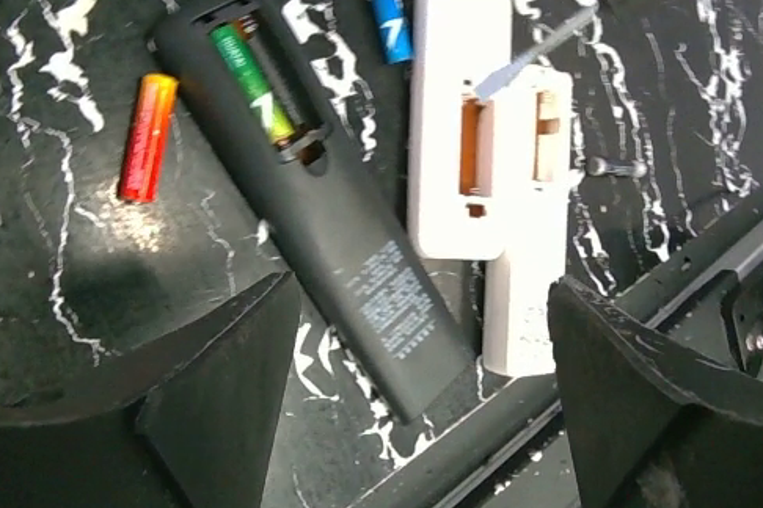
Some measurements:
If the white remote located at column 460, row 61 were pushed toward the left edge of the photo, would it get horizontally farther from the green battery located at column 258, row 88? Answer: No
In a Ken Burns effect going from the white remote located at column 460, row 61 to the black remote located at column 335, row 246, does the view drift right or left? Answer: Left
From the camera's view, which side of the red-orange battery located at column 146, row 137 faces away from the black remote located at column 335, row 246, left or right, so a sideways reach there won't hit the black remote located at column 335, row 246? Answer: Left
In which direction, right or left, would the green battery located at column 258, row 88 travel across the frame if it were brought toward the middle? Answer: Right
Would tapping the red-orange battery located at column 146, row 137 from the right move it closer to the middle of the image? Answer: No
